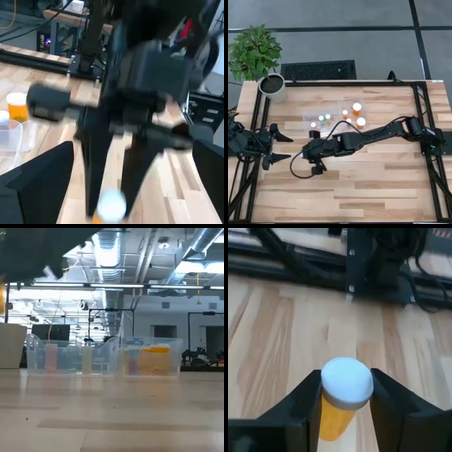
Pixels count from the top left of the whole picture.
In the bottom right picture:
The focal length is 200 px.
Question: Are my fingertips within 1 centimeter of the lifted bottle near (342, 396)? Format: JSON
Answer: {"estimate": false}

